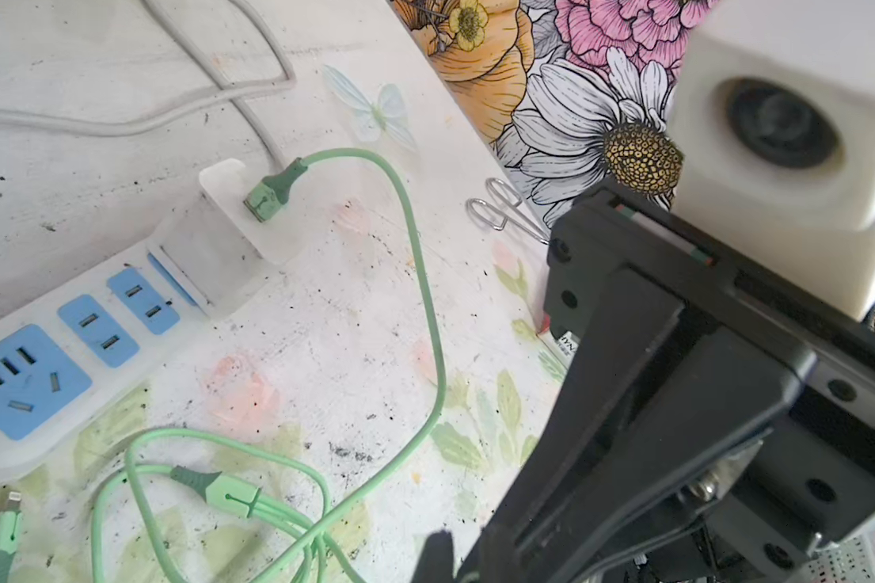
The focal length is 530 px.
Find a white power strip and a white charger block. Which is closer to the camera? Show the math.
White power strip: pixel (58, 370), depth ≈ 22.4 cm
White charger block: pixel (221, 247), depth ≈ 26.2 cm
Comparison: 22.4 < 26.2
Answer: white power strip
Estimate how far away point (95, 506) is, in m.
0.23
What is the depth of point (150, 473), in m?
0.25
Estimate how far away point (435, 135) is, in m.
0.61
